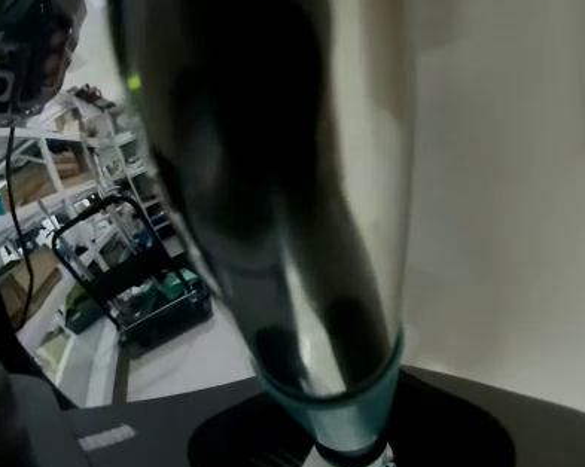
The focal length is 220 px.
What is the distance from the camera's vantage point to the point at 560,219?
0.228ft

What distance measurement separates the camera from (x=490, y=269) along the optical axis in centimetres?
12.8

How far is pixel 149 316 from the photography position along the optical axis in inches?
47.81

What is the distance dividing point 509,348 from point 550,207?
141 millimetres

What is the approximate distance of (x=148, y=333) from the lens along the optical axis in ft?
3.93

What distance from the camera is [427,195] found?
0.543 ft

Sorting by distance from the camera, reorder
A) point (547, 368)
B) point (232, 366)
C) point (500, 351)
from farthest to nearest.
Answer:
point (232, 366) → point (500, 351) → point (547, 368)

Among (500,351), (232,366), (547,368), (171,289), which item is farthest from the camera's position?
(171,289)

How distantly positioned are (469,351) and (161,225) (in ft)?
11.49

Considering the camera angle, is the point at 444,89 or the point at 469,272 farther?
the point at 469,272

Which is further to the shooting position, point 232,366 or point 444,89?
point 232,366

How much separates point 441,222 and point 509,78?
0.12 m

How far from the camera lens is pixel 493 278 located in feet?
0.42

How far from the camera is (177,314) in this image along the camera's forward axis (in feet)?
4.13

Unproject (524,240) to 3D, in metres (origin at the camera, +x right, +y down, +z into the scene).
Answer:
(0.146, 0.000, 0.095)

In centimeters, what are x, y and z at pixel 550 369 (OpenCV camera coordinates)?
(20.3, 11.0, 8.5)

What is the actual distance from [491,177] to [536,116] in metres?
0.05

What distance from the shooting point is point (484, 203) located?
11.7 centimetres

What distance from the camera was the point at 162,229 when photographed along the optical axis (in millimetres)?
3087

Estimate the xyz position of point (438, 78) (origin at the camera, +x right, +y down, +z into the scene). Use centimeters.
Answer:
(8.9, -10.8, 11.4)

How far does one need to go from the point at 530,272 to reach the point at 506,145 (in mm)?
89

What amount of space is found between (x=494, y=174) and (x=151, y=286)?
1.73m
